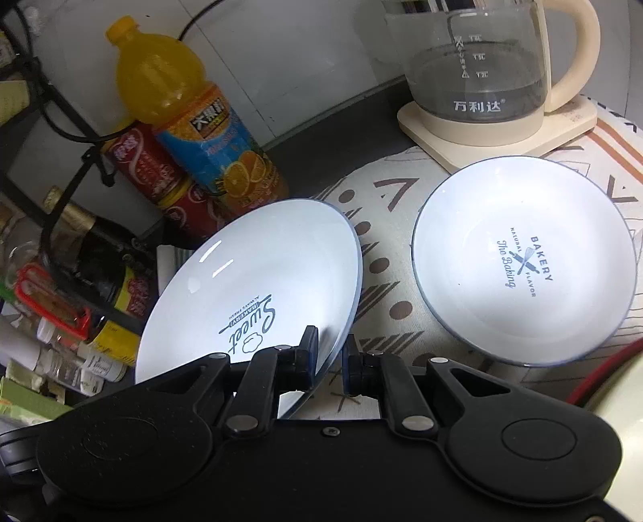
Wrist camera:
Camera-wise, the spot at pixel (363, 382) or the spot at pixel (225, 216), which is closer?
the spot at pixel (363, 382)
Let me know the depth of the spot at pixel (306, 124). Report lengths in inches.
14.0 inches
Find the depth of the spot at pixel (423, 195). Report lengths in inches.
10.4 inches
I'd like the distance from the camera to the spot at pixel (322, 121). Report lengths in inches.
13.7 inches
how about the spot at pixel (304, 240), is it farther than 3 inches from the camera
yes
